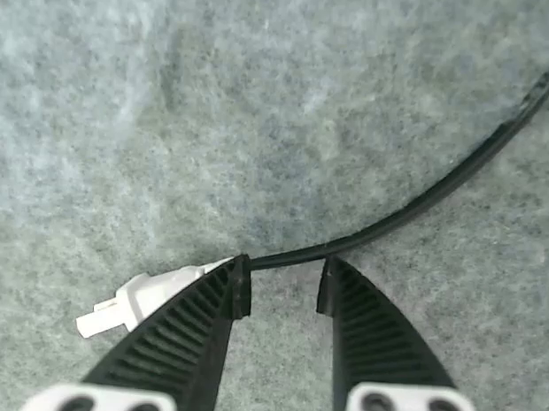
Prompt: Checking: how far is the spot at pixel (115, 246) from my camera right now (cm)? Leave out the unit.
Response: 13.2

Prompt: Checking: how far is the spot at pixel (183, 244) from my camera right now (cm)? Leave out the unit.
Response: 13.1

Prompt: Checking: how far is the spot at pixel (136, 167) from my camera right now (cm)? Leave out the unit.
Response: 12.4

Prompt: Checking: how far is the spot at pixel (321, 264) from my camera right now (cm)? Leave out the unit.
Response: 13.1

